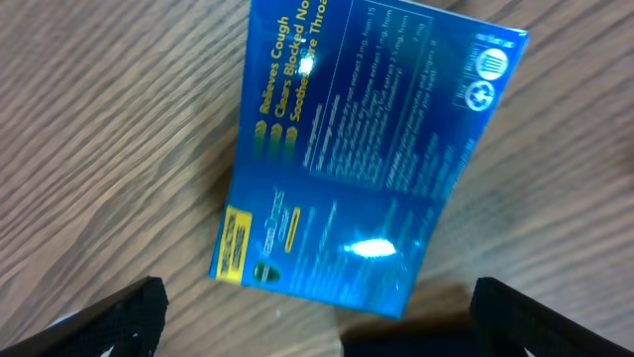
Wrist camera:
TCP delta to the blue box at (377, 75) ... 1.9 centimetres right, 5.9 centimetres up, 2.8 centimetres forward
